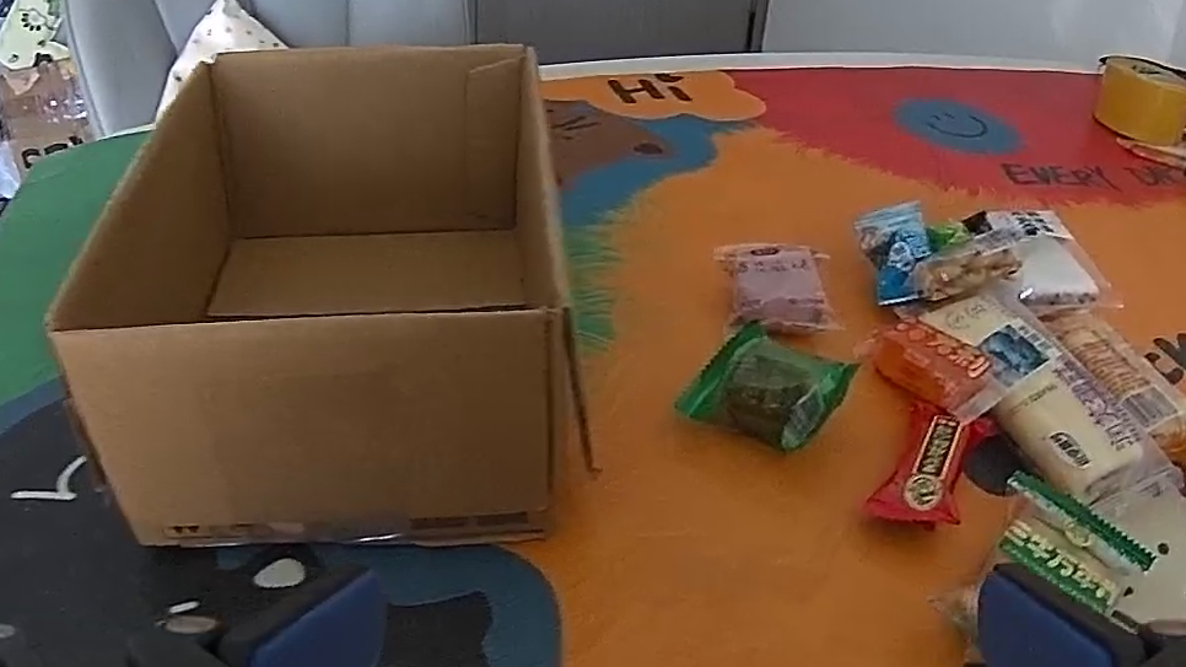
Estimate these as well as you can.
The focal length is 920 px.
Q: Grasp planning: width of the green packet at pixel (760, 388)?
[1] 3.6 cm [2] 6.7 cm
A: 1
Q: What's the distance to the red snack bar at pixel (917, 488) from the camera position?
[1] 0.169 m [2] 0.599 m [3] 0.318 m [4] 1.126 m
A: 3
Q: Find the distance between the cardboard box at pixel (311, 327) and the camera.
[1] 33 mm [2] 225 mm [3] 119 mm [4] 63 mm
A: 2
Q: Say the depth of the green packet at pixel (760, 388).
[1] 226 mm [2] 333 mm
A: 2
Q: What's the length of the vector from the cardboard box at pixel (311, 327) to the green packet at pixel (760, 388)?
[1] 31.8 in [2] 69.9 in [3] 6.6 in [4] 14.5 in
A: 3
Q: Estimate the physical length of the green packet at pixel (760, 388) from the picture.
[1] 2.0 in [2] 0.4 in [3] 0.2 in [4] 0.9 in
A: 1
